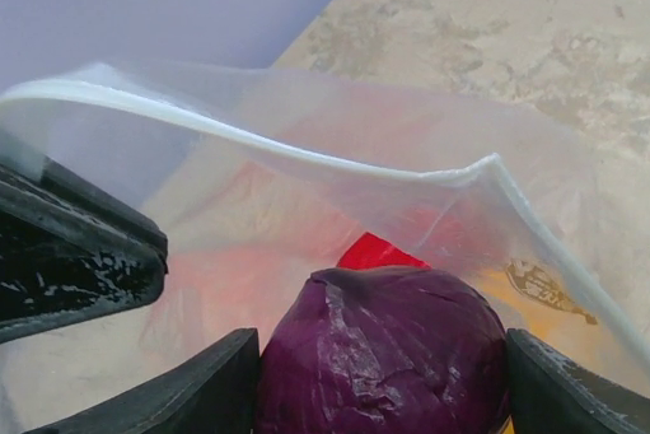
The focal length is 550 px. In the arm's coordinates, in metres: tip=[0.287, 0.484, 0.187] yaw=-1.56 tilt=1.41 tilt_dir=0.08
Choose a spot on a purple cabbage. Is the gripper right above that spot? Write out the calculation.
Purple cabbage: pixel (383, 387)
Spot straight below the gripper: (382, 342)
Offset right in the picture ≈ 0.011 m
Offset up in the picture ≈ -0.021 m
Picture right, in the arm's axes = (cos(yaw), sin(yaw)) = (cos(-1.56), sin(-1.56)) = (0.011, -1.000)
Picture up, in the arm's axes = (-sin(yaw), cos(yaw)) = (1.000, 0.011)
Move = offset right × picture right + offset up × picture up = 0.011 × (0.011, -1.000) + (-0.021) × (1.000, 0.011) = (-0.021, -0.011) m
New position = tip + move = (0.287, 0.484) + (-0.021, -0.011) = (0.266, 0.473) m
Distance to move = √((-0.021)² + (-0.011)²) = 0.024 m
Lined up (within 0.02 m)? 0.024 ≥ 0.02, so no
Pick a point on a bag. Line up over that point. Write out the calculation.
Bag: pixel (383, 149)
Spot straight below the gripper: (382, 342)
Offset right in the picture ≈ -0.068 m
Offset up in the picture ≈ 0.233 m
Picture right, in the arm's axes = (cos(yaw), sin(yaw)) = (cos(-1.56), sin(-1.56)) = (0.011, -1.000)
Picture up, in the arm's axes = (-sin(yaw), cos(yaw)) = (1.000, 0.011)
Move = offset right × picture right + offset up × picture up = -0.068 × (0.011, -1.000) + 0.233 × (1.000, 0.011) = (0.232, 0.071) m
New position = tip + move = (0.287, 0.484) + (0.232, 0.071) = (0.519, 0.555) m
Distance to move = √(0.232² + 0.071²) = 0.243 m
Lined up to begin with (within 0.02 m)? 0.243 ≥ 0.02, so no
